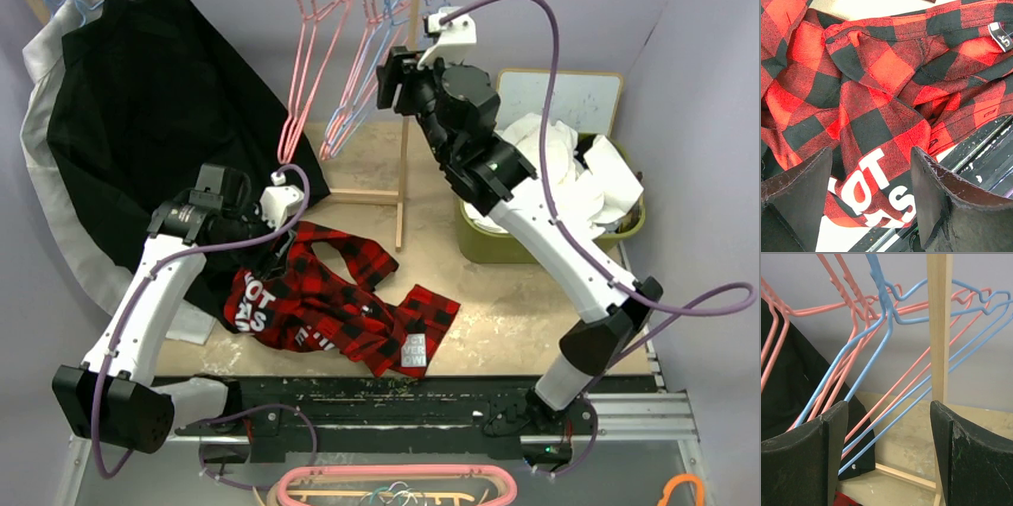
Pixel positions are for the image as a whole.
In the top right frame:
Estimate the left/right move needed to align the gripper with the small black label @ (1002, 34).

13.8 centimetres to the right

